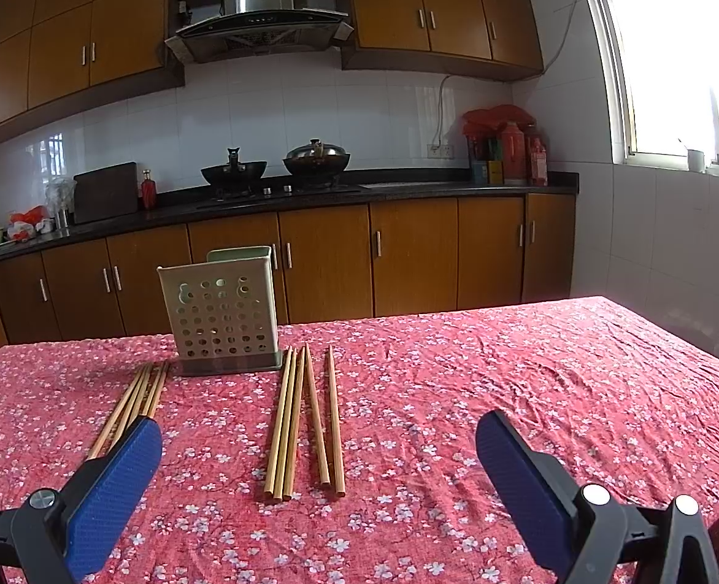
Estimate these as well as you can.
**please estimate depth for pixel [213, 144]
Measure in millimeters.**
about 1855mm

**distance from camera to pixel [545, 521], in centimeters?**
about 6.5cm

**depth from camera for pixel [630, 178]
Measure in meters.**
about 1.386m

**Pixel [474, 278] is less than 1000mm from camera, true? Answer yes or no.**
no

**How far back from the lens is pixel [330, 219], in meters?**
about 1.554m

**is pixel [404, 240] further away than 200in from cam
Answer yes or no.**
no

